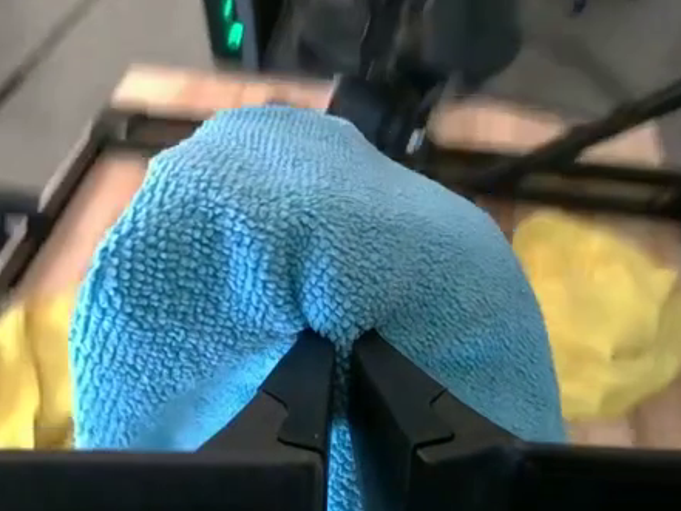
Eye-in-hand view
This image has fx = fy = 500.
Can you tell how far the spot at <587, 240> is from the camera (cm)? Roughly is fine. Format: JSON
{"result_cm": 59}
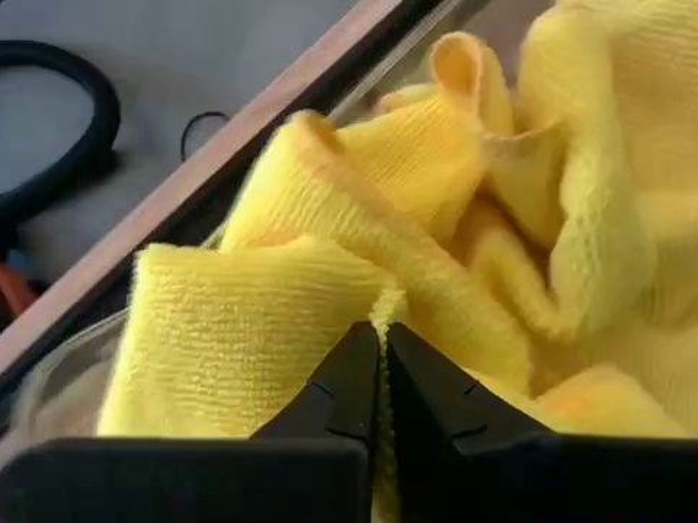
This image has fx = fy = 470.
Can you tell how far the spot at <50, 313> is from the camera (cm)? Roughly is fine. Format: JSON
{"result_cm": 24}
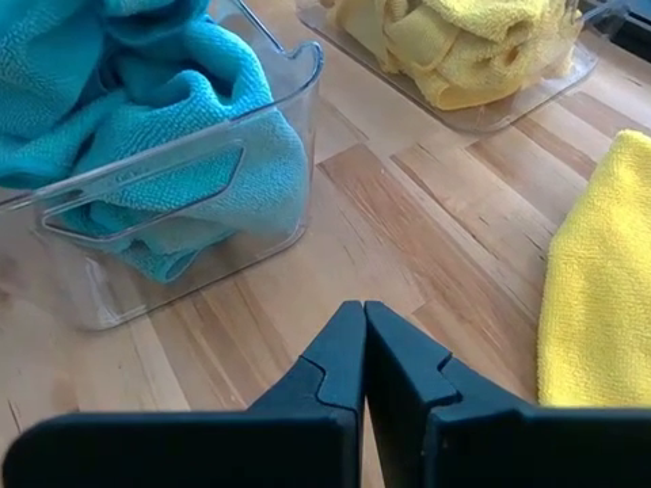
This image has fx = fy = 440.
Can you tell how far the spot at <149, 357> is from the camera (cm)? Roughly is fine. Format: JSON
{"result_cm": 22}
